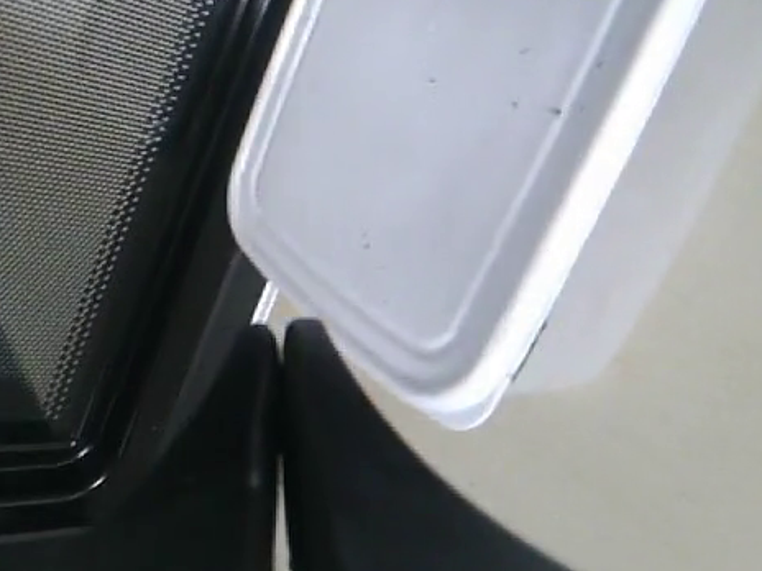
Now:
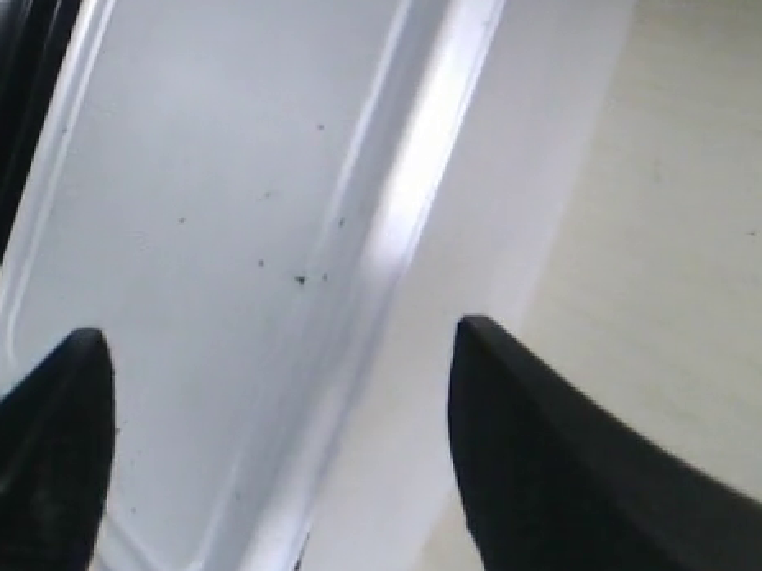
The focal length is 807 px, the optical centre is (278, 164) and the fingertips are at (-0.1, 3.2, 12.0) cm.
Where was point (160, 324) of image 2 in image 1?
[408, 161]
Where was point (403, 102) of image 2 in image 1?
out of view
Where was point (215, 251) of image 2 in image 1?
[469, 100]
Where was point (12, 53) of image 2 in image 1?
out of view
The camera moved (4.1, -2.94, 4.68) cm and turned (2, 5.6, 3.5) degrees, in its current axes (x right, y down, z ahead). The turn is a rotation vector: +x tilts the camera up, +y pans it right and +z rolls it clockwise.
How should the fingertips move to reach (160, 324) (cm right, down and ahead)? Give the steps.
Match in image 1: (408, 161)
Lens distortion: small
Corrected for the turn = (408, 161) rotated by (-2, -5.6, -3.5) degrees = (329, 184)
Parallax in x = 329 − 160 = 169 px
Pixels from centre = 329 − 278 = 51 px
Depth = (focal length × move right − pixels from centre × move ahead) / parallax = (807 × 4.1 − 51 × 4.68) / 169 = (3308.7 − 238.68) / 169 = 3070.02 / 169 = 18.2 cm
Right of the camera = (x − centre x) × depth / focal length = (160 − 278) × 18.2 / 807 = -2.7 cm
Down from the camera = (y − centre y) × depth / focal length = (324 − 164) × 18.2 / 807 = 3.6 cm
Offset = (right, down, depth) − fingertips = (-2.7, 3.6, 18.2) − (-0.1, 3.2, 12.0) = (-2.6, 0.4, 6.2) cm
Between the fingers? no
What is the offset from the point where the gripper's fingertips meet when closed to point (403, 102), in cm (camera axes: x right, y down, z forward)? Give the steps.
Match in image 1: out of view, so can't triangulate
Depth by eye ≈ 13.4 cm
Right of the camera = (x − centre x) × depth / focal length = (403 − 278) × 13.4 / 807 = 2.1 cm
Down from the camera = (y − centre y) × depth / focal length = (102 − 164) × 13.4 / 807 = -1.0 cm
Offset = (right, down, depth) − fingertips = (2.1, -1.0, 13.4) − (-0.1, 3.2, 12.0) = (2.2, -4.2, 1.4) cm
Between the fingers? no
